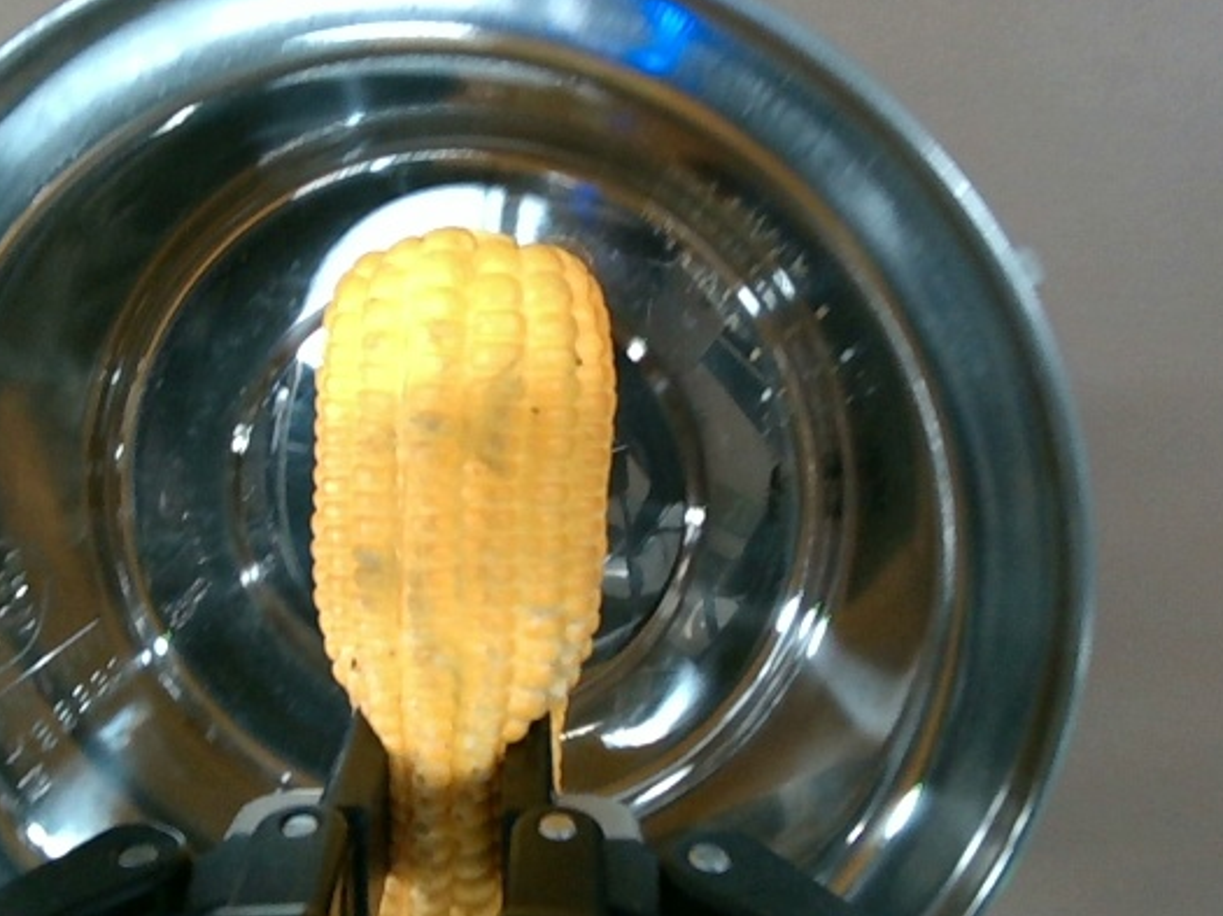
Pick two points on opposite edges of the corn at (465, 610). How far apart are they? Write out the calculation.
Physical size ≈ 4.4 cm
Endpoints: (317, 606), (596, 615)
Size in pixels = sqrt((596 - 317)^2 + (615 - 606)^2) = 279 px
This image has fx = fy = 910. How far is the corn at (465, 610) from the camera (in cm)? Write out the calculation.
Distance from the camera = focal length * physical size / size in pixels = 910 * 4.4 / 279 = 14.4 cm
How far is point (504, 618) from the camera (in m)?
0.138
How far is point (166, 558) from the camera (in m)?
0.241
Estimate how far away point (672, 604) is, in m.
0.255
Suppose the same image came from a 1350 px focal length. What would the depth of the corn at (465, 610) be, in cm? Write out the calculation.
Distance from the camera = focal length * physical size / size in pixels = 1350 * 4.4 / 279 = 21.3 cm
